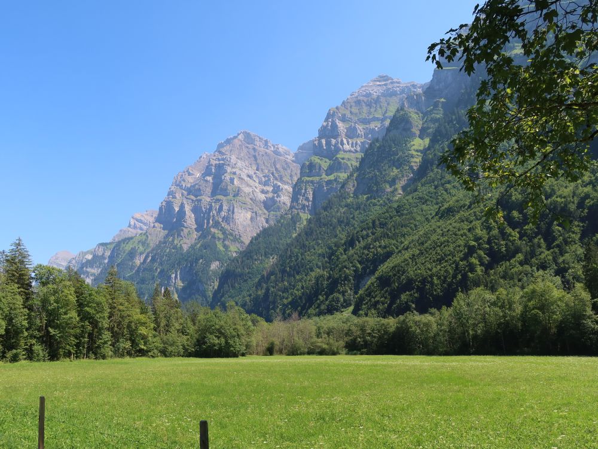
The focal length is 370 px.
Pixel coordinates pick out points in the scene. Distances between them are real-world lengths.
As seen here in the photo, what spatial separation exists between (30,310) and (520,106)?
287 ft

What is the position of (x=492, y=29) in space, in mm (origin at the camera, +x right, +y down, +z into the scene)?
(3814, -3849, 7320)

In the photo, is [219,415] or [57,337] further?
[57,337]

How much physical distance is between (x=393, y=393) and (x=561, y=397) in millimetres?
11248

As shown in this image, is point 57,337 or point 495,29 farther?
point 57,337

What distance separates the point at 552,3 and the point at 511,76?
1.39 metres

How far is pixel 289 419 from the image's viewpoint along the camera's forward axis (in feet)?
70.9

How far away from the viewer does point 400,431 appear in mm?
18047

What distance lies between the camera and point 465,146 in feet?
29.4

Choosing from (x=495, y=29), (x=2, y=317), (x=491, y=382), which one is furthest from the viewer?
(x=2, y=317)

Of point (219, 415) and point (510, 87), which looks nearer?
point (510, 87)

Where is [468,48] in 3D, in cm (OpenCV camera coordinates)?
(358, -372, 784)

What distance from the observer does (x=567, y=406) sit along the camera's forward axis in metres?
21.5

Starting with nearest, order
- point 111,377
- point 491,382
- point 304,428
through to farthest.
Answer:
point 304,428 < point 491,382 < point 111,377

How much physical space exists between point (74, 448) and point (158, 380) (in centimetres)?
2972

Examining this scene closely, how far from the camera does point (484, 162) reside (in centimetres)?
1056

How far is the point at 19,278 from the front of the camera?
239ft

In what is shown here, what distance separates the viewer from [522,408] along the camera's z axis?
21.8m

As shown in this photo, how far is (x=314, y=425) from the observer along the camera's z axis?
20016 mm

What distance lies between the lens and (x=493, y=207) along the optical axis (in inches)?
415

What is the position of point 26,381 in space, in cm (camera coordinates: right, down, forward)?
(-2826, 1625, 3844)

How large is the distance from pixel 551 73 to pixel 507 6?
1806mm

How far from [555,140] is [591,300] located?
85043mm
